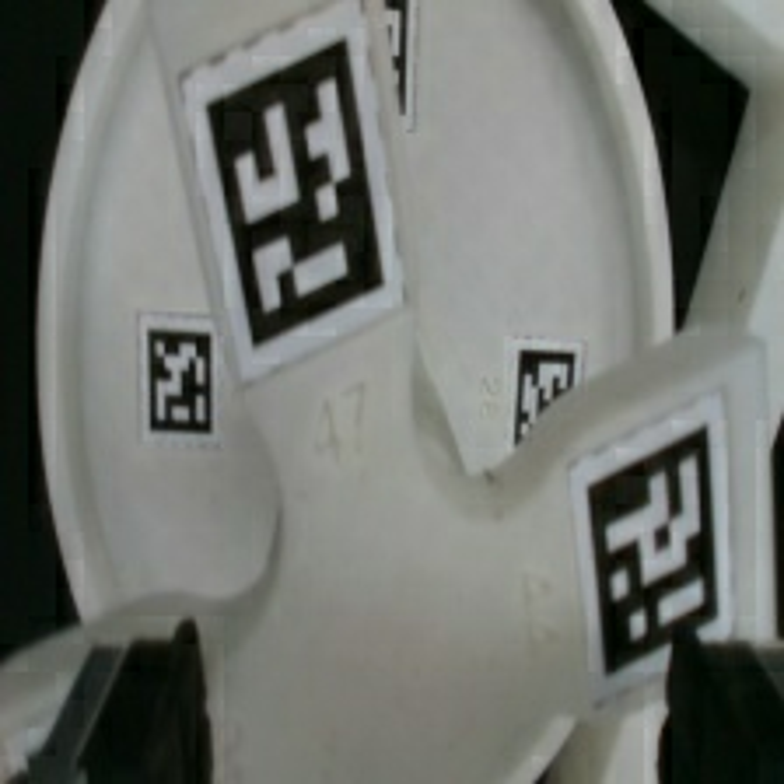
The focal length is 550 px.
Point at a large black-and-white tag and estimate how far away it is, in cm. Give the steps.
Pixel: (292, 169)
Endpoints: (209, 204), (382, 176)
Apparent size = √((382 - 209)² + (204 - 176)²) = 175 px
Real size ≈ 2.4 cm
Distance = focal length × real size / apparent size = 550 × 2.4 / 175 = 7.5 cm
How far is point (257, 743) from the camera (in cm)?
8.9
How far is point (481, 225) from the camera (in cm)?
18.9
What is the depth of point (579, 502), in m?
0.088
